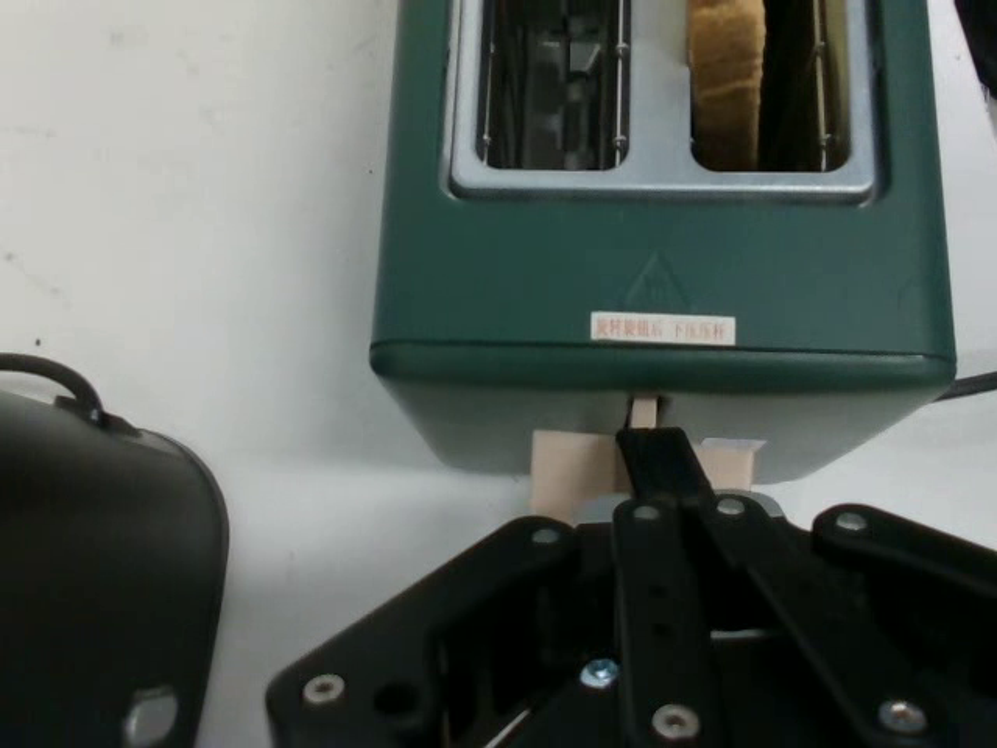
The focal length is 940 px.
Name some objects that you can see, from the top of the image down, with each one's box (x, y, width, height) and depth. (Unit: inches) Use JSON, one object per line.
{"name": "bread slice", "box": [689, 0, 77, 171], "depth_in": 8.2}
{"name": "green toaster", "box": [371, 0, 585, 483], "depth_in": 8.1}

